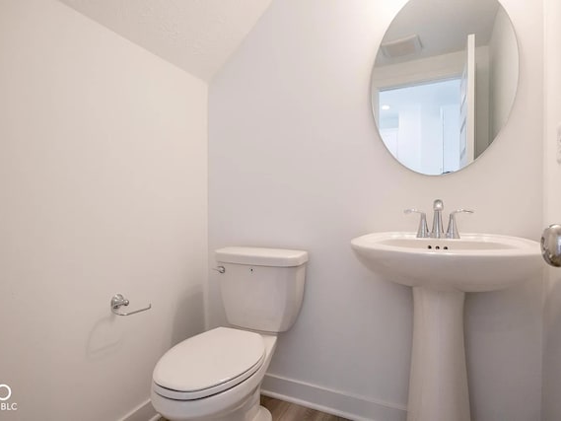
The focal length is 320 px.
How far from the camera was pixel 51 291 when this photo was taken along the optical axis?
3.40 ft

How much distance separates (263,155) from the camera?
163cm

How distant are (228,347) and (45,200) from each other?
0.80 m

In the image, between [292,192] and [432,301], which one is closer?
[432,301]

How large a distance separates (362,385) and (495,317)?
2.05 feet

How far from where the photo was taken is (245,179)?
1.68 meters

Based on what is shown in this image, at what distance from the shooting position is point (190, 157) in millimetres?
1661

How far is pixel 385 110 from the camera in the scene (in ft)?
4.60

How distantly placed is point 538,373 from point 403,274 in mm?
714

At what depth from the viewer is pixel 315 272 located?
1.53m

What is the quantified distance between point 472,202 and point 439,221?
159 mm

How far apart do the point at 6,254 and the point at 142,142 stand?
657 millimetres

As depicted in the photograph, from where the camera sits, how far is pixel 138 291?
1365mm

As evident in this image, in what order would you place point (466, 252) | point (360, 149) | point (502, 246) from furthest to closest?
point (360, 149) → point (502, 246) → point (466, 252)

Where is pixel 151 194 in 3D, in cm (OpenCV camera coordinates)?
(-59, -7, 142)

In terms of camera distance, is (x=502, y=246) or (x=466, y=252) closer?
(x=466, y=252)

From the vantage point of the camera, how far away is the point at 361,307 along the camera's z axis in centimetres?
144

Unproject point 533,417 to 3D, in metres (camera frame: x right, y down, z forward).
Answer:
(0.93, 0.76, 1.20)

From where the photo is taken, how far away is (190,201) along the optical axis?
5.48 ft

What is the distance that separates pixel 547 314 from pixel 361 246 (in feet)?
2.33

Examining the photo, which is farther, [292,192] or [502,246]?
[292,192]

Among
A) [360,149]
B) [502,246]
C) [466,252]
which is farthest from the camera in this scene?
[360,149]

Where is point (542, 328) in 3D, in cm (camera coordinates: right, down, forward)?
(95, 43, 118)
